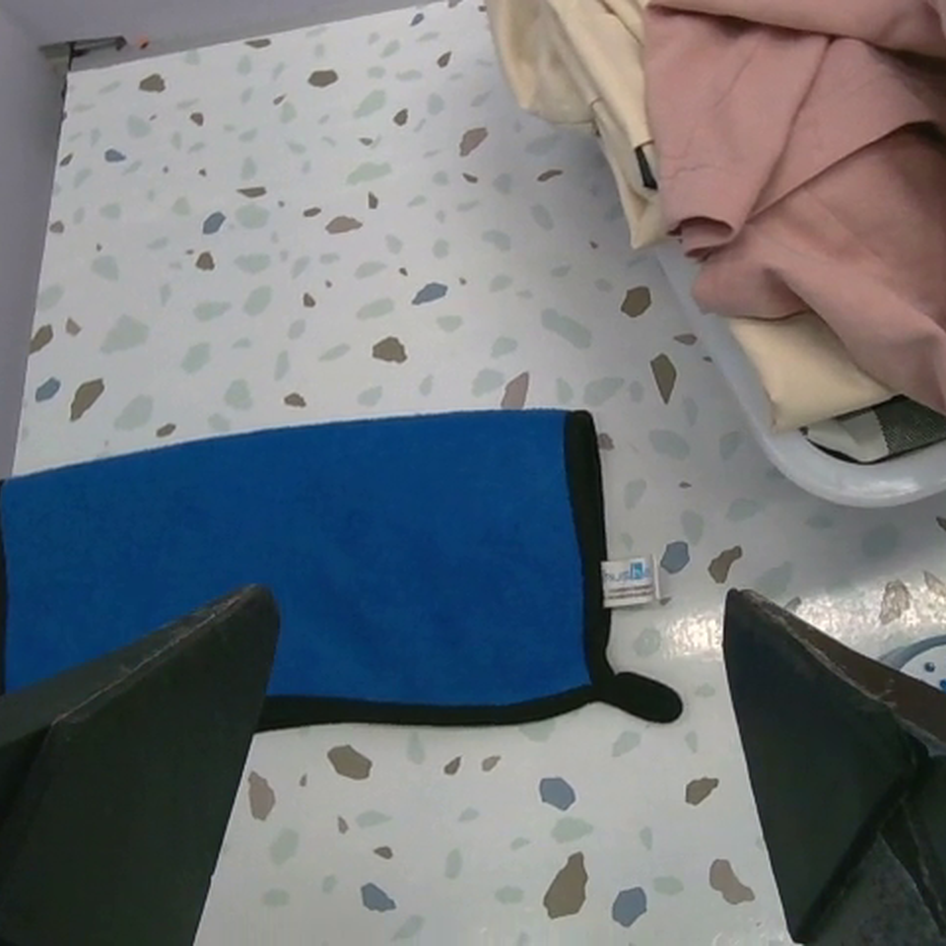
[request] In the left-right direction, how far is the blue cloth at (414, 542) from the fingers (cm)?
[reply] 4.9 cm to the left
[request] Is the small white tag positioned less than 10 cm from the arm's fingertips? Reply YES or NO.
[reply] NO
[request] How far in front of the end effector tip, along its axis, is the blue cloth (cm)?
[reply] 13.7 cm
